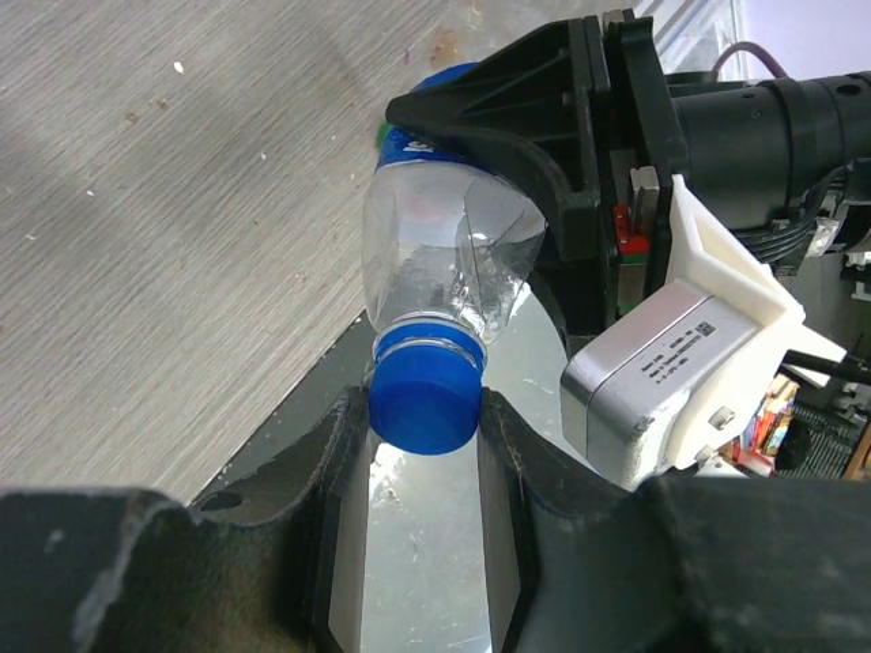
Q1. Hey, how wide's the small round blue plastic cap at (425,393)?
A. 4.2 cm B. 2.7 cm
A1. B

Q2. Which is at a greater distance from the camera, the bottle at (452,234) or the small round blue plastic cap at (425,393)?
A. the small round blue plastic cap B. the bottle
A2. B

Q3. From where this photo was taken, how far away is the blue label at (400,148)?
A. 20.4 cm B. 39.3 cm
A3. A

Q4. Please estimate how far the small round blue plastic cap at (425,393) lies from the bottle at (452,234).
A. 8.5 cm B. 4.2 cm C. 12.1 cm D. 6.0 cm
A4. D

